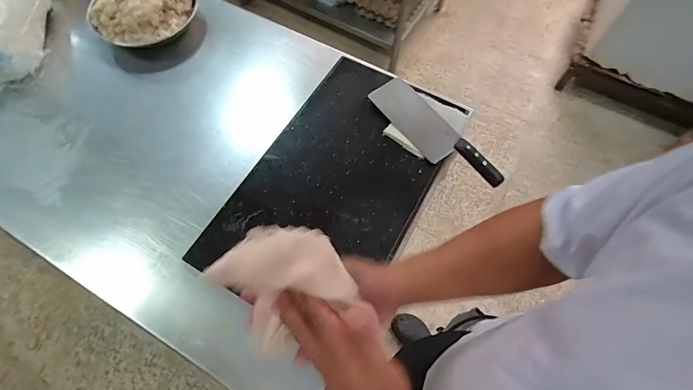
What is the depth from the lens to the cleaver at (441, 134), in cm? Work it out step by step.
Edges: (385, 83), (494, 187)
Real span parallel to the image plane: about 30.3 cm
Apparent span = sqrt((494 - 385)^2 + (187 - 83)^2) = 151 px
Focal length: about 360 px
Depth = focal length * real span / apparent span = 360 * 30.3 / 151 = 72.2 cm
